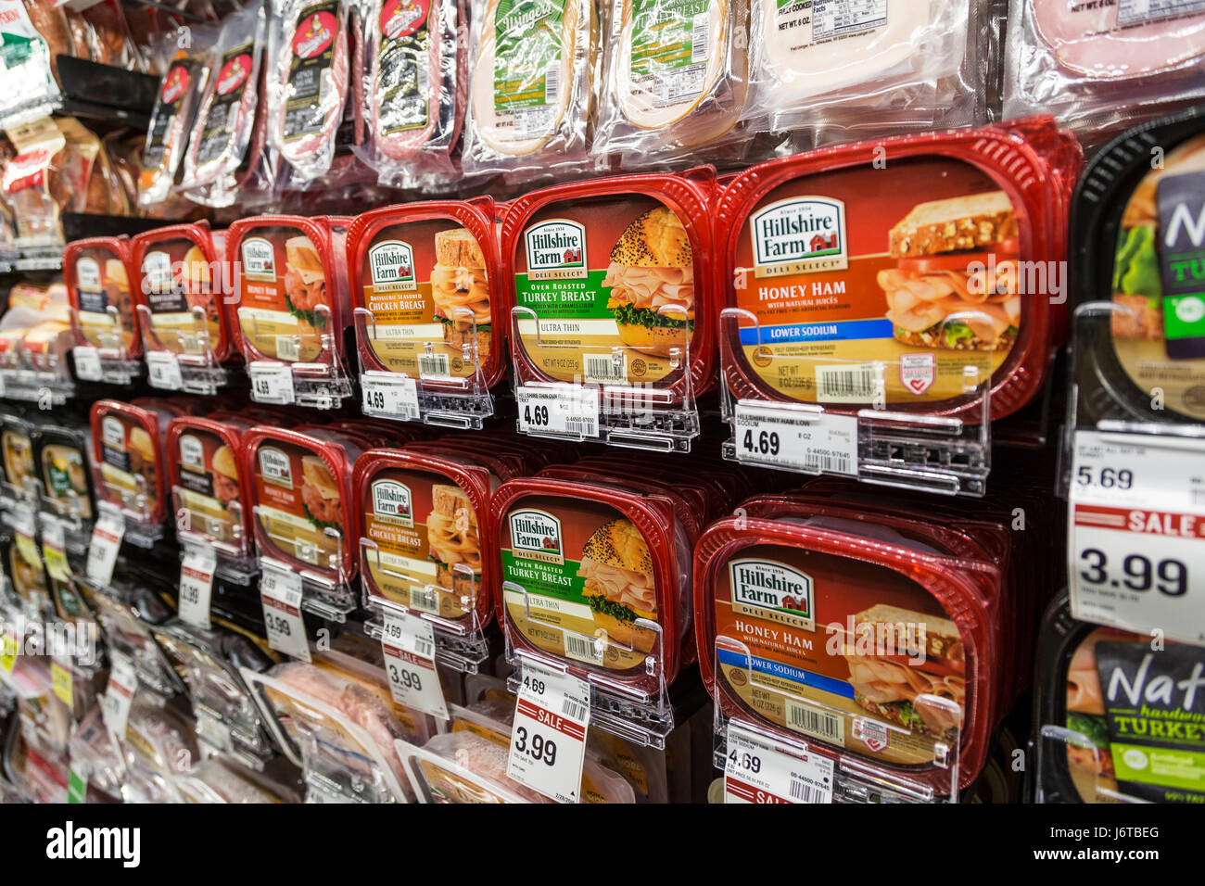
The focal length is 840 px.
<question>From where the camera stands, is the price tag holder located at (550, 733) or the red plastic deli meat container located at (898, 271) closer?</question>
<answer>the red plastic deli meat container</answer>
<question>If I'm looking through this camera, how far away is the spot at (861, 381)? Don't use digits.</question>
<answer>forty-four centimetres</answer>
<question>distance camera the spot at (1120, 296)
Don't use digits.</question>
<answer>thirty-six centimetres</answer>
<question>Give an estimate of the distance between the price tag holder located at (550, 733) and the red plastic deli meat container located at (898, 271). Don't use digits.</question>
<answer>thirty-seven centimetres</answer>
